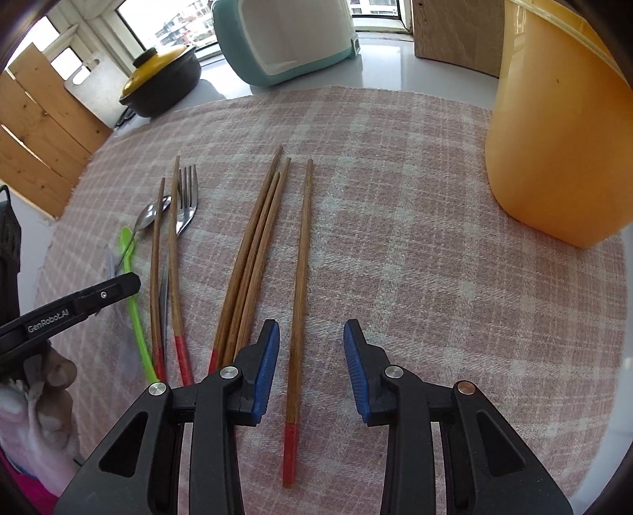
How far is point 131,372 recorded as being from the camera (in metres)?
0.152

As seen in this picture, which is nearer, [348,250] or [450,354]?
[450,354]

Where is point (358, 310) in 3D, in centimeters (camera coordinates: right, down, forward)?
(2.6, 2.6, 13.1)

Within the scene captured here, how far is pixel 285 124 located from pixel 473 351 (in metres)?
0.229

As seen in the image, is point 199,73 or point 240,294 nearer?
point 240,294

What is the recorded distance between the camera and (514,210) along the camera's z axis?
0.378 feet

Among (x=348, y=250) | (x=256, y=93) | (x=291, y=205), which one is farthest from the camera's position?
(x=256, y=93)

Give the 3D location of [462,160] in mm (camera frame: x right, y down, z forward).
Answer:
(113, -77, 145)

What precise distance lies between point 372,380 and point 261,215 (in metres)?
0.125

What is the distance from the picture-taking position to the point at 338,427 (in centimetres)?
11.1

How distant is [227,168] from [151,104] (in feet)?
0.935

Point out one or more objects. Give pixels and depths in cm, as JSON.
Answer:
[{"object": "lone red-tipped wooden chopstick", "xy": [299, 277], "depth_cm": 14.2}, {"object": "pink-and-white checked cloth", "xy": [395, 237], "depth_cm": 13.9}]

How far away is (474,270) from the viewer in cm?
12.1

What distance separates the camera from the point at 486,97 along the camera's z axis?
0.166 metres

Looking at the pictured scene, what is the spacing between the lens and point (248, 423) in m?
0.062

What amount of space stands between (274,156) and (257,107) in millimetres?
93

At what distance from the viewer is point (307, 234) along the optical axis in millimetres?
152

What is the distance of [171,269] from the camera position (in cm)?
16.2
